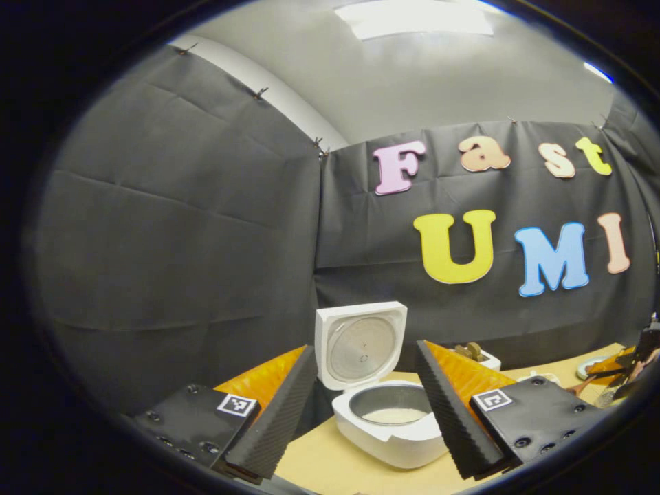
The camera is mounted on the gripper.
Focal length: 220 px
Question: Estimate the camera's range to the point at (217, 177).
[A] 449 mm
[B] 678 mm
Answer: [B]

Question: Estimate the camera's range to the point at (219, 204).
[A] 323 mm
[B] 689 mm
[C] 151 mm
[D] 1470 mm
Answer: [B]

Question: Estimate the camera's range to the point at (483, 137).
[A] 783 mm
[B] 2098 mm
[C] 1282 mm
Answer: [A]

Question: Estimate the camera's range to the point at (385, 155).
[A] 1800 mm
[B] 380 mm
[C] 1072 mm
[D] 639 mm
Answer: [C]

